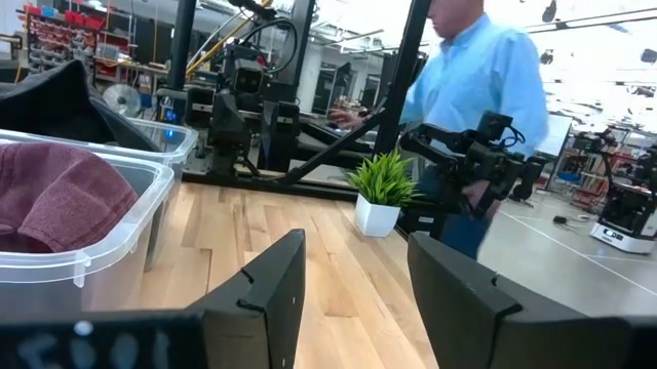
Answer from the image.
From this vantage point, how far off is the surface at (379,352) (cm)? Return JSON.
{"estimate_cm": 32.3}

What's the straight distance from the surface at (379,352) over to the surface at (381,350) (cm)? Return JSON.
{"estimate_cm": 0.4}

The surface at (413,198) closer than the surface at (109,148)? Return JSON.
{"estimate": false}

Work out how far the surface at (361,339) is from the camera's viewpoint. Answer in cm. Return JSON.
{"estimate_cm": 33.5}

Is the surface at (485,351) in excess of 3 centimetres from the lens? Return JSON.
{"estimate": true}

